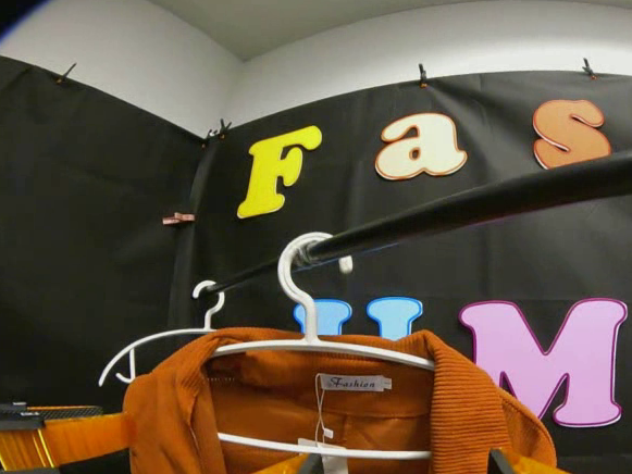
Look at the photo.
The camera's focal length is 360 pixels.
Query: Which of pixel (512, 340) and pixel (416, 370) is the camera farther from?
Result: pixel (512, 340)
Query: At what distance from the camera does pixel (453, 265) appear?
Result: 64.9cm
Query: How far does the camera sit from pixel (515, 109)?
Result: 73.4cm
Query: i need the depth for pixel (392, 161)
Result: 82.9cm
